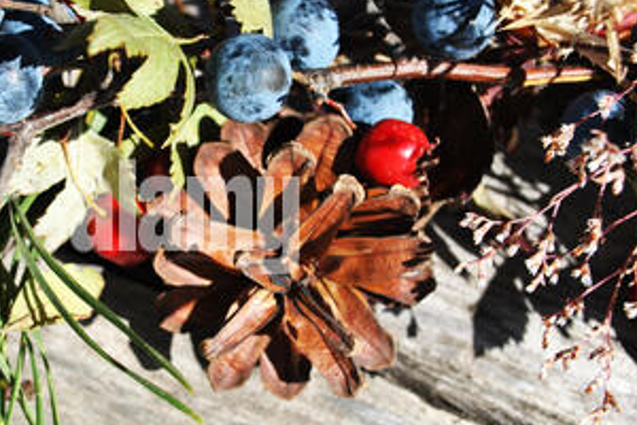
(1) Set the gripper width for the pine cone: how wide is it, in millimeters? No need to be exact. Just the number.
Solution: 42
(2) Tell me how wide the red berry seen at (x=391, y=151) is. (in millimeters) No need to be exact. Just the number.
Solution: 11
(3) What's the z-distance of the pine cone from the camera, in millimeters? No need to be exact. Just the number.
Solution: 176
